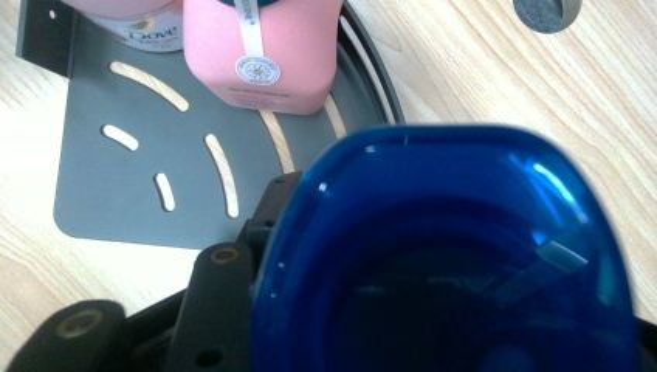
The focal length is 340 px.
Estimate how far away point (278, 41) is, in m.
0.12
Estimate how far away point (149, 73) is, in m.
0.21
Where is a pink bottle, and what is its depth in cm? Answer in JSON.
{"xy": [261, 45], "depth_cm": 12.3}
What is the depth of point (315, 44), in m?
0.13
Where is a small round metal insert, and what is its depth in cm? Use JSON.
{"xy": [81, 321], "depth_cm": 5.8}
